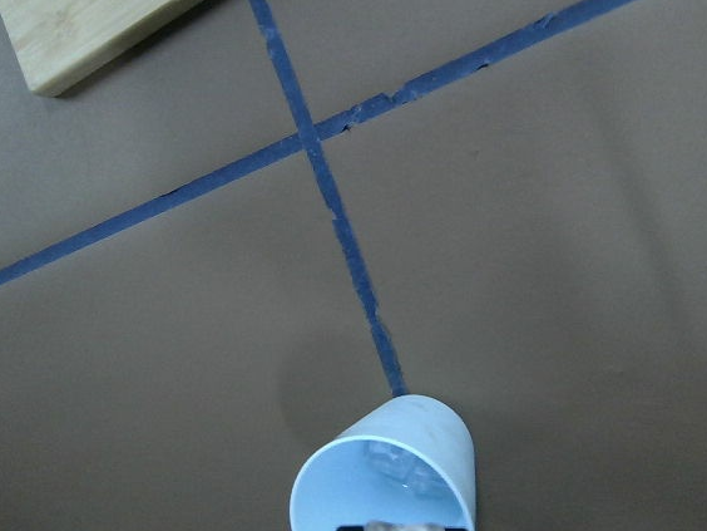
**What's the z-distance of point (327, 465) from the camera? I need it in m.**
0.261 m

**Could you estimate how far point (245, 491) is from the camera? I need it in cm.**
35.6 cm

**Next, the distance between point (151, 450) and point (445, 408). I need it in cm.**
19.8 cm

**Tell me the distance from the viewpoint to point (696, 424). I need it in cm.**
27.0 cm

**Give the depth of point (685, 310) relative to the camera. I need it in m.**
0.266 m

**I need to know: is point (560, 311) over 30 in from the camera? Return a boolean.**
false

